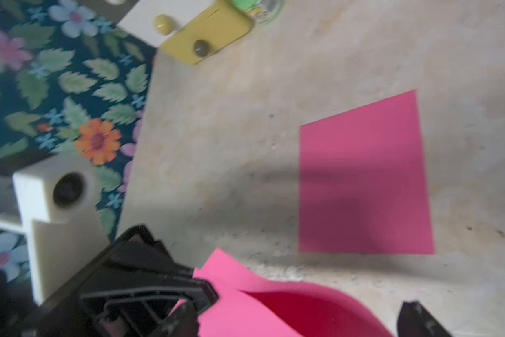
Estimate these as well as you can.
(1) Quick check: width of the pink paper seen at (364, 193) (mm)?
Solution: 135
